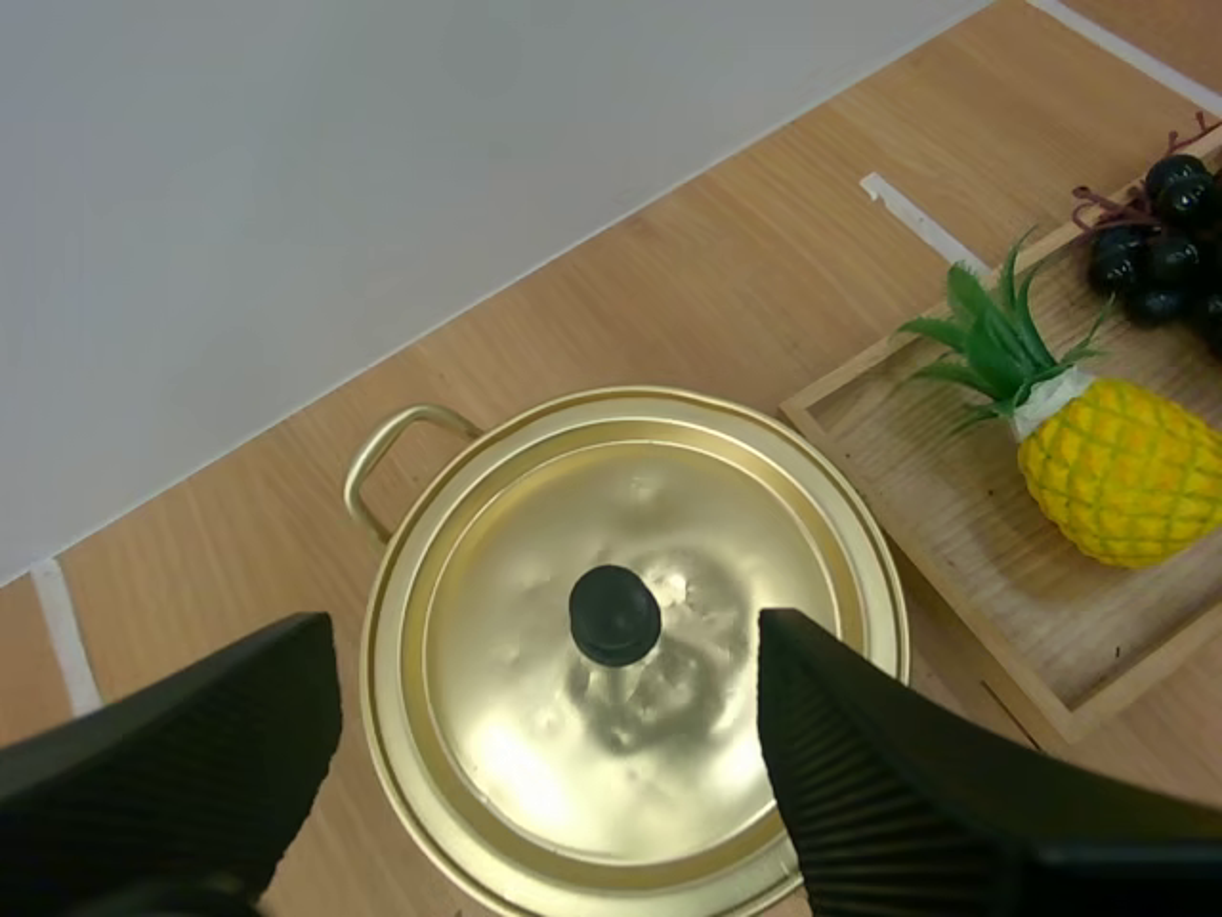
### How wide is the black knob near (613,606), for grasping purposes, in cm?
approximately 2.6 cm

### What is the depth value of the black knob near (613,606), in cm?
approximately 20.9 cm

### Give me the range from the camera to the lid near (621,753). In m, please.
approximately 0.218 m

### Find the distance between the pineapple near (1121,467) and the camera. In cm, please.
approximately 24.4 cm

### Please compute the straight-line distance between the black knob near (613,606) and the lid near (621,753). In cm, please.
approximately 4.6 cm

